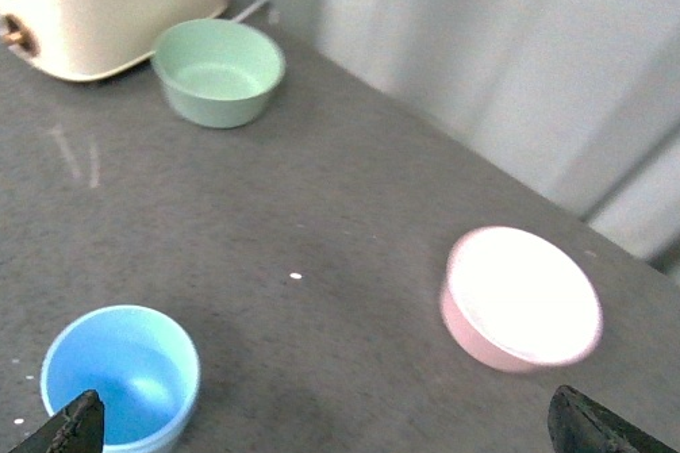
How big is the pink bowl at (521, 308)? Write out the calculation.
Actual size: about 12.3 cm
Edge pixels: (441, 300), (598, 300)
Size in the image = 598 - 441 = 157 px
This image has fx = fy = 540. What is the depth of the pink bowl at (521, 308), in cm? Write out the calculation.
Distance from the camera = focal length * actual size / size in the image = 540 * 12.3 / 157 = 42.3 cm
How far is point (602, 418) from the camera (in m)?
0.087
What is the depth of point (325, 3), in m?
0.585
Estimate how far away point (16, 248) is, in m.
0.411
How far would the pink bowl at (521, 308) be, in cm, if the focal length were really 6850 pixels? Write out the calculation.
Distance from the camera = focal length * actual size / size in the image = 6850 * 12.3 / 157 = 536.7 cm
